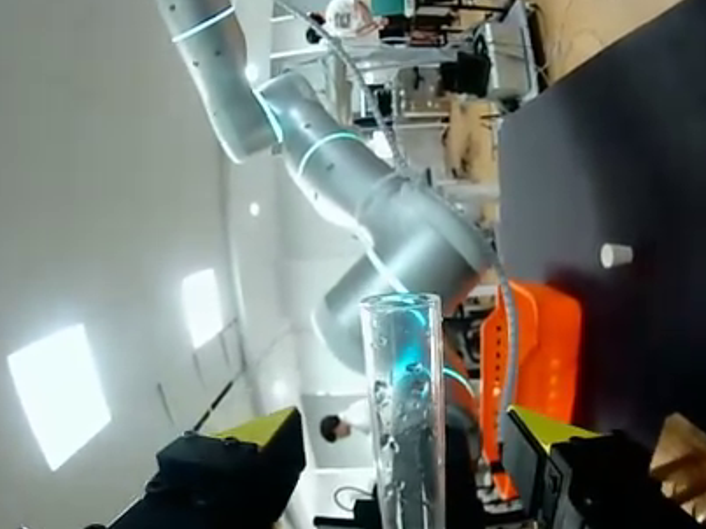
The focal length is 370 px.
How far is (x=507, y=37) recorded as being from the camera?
168.4 centimetres

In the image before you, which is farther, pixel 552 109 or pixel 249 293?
pixel 249 293

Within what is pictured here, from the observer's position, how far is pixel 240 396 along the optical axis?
3.73 meters

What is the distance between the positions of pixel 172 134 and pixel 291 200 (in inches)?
101.82

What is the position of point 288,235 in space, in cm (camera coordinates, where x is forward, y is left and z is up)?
(527.5, 93.1, 41.2)

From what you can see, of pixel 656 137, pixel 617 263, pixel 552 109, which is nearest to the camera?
pixel 656 137

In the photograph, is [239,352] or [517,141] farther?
[239,352]

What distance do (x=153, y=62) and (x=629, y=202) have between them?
313.0 cm

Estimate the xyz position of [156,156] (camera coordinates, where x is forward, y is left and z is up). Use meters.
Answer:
(2.515, 1.538, 0.827)

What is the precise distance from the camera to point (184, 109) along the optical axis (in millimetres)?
2901

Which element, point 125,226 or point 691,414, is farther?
point 125,226

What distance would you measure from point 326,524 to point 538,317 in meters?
0.30

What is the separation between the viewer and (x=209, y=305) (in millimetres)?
3248

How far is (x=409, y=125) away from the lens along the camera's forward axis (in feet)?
15.38

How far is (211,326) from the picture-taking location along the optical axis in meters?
3.24

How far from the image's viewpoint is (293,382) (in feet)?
17.69

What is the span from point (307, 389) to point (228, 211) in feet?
10.48

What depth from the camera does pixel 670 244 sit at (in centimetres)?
21.3

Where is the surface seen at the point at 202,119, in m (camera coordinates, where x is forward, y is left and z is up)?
(3.263, 1.513, 1.409)

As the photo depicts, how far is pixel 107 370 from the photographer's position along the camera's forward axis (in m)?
1.82

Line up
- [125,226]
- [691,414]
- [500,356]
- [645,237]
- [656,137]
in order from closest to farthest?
[691,414] → [656,137] → [645,237] → [500,356] → [125,226]

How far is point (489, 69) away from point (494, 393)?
74.65 inches

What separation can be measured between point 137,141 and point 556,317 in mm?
2764
